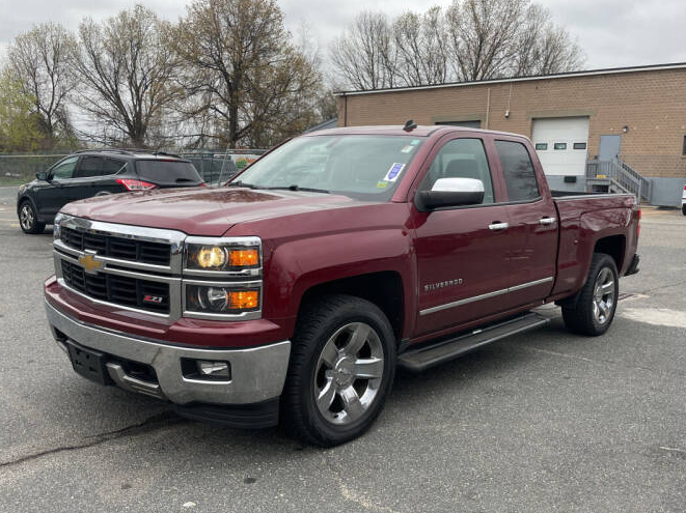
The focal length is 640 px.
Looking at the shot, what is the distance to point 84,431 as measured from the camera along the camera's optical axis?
3.69 m

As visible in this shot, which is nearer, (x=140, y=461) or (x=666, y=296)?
(x=140, y=461)

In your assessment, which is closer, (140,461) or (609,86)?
(140,461)

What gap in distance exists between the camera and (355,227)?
3.57 meters

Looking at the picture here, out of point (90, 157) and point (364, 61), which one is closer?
point (90, 157)

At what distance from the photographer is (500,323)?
5013 mm

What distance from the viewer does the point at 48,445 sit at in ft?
11.5

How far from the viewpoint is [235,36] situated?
4095 centimetres

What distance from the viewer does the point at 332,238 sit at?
11.2 feet

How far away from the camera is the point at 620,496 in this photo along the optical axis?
10.2 feet

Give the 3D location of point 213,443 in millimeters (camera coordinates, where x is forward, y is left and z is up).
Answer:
(3625, 731, -1053)

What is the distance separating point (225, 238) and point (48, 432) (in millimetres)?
1682

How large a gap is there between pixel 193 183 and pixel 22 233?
4.26 m

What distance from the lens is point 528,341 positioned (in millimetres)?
5968

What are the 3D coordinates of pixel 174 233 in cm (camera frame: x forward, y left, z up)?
(312, 82, 11)

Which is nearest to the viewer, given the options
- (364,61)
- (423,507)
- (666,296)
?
(423,507)

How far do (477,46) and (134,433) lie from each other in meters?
49.3

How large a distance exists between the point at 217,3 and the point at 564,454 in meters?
42.3

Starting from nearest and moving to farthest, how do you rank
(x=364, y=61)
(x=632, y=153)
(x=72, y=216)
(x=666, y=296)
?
(x=72, y=216)
(x=666, y=296)
(x=632, y=153)
(x=364, y=61)

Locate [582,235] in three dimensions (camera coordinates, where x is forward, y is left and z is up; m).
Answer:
(5.59, -2.09, 0.18)

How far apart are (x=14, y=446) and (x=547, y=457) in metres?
2.90

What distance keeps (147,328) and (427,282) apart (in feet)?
5.61

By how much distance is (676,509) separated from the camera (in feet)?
9.82
